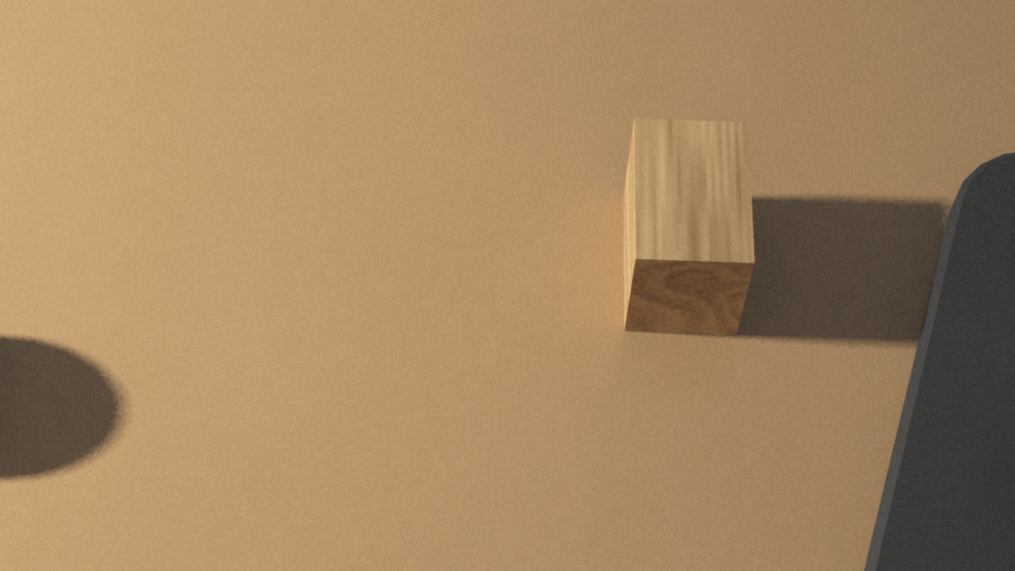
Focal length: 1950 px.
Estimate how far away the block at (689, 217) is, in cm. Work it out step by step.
Real size: about 5.6 cm
Edge pixels: (689, 120), (689, 332)
Size in pixels = 332 - 120 = 212 px
Distance = focal length * real size / size in pixels = 1950 * 5.6 / 212 = 51.5 cm
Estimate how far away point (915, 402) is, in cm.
49.9
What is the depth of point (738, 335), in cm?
52.0
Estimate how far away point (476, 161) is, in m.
0.546
